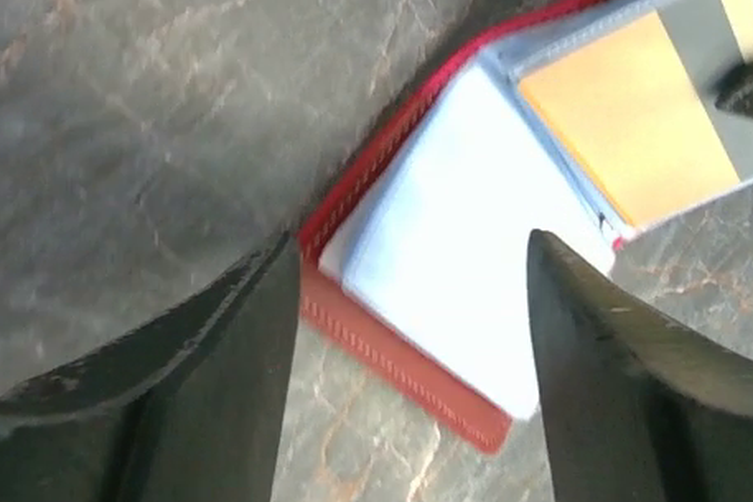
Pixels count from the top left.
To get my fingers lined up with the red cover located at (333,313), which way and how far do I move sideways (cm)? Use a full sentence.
In the left-right direction, the red cover located at (333,313) is displaced from the claw by 1.8 centimeters left.
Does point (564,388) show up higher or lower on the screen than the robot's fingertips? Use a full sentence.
In the picture, point (564,388) appears lower than the robot's fingertips.
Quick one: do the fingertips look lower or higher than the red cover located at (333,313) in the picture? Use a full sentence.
The fingertips are higher in the picture.
